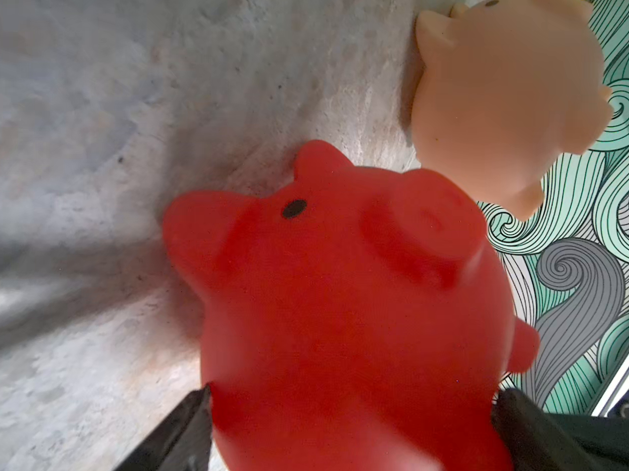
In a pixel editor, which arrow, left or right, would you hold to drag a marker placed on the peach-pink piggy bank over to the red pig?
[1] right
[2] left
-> [2]
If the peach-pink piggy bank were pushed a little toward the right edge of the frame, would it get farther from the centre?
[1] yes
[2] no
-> [1]
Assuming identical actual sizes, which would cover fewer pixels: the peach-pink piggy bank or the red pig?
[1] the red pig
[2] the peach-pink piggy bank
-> [2]
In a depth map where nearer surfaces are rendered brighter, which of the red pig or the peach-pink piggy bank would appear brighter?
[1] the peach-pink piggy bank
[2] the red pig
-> [2]
